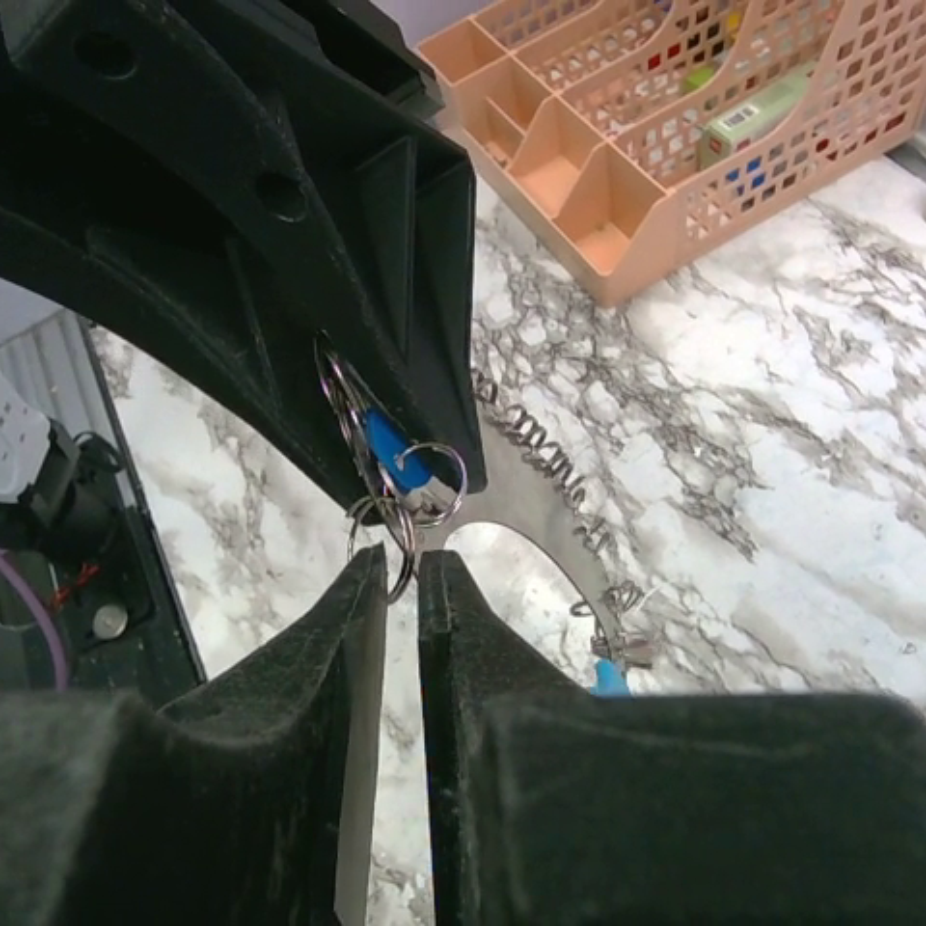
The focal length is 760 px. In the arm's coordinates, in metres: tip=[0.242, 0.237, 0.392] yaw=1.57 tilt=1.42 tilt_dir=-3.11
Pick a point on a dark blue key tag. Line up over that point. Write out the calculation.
Dark blue key tag: at (386, 442)
Going straight down, the gripper lands at: (558, 802)
Error right in the image ≈ -0.004 m
Error up in the image ≈ 0.027 m
Image right, in the arm's axes = (cos(yaw), sin(yaw)) = (cos(1.57), sin(1.57)) = (0.001, 1.000)
Image up, in the arm's axes = (-sin(yaw), cos(yaw)) = (-1.000, 0.001)
Move = error right × image right + error up × image up = -0.004 × (0.001, 1.000) + 0.027 × (-1.000, 0.001) = (-0.027, -0.004) m
Target = tip + move = (0.242, 0.237) + (-0.027, -0.004) = (0.215, 0.233) m
Distance to move = √((-0.027)² + (-0.004)²) = 0.027 m
Lined up before the move (within 0.02 m)? 0.027 ≥ 0.02, so no
